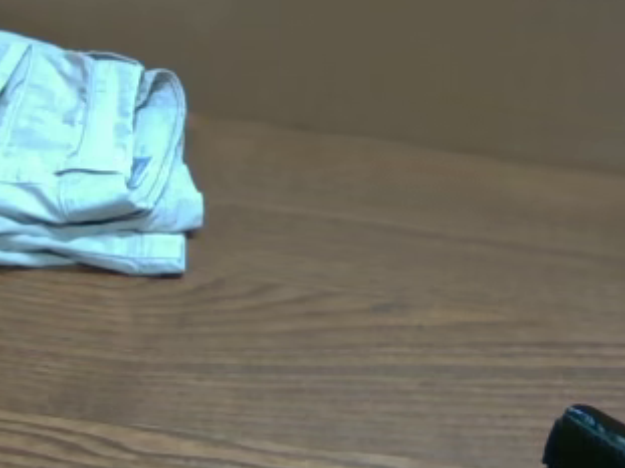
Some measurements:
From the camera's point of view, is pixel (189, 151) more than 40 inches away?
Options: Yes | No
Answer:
No
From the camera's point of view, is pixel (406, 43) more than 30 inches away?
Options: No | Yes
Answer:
No
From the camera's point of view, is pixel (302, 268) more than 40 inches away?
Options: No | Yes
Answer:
No
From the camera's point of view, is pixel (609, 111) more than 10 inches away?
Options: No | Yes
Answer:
Yes
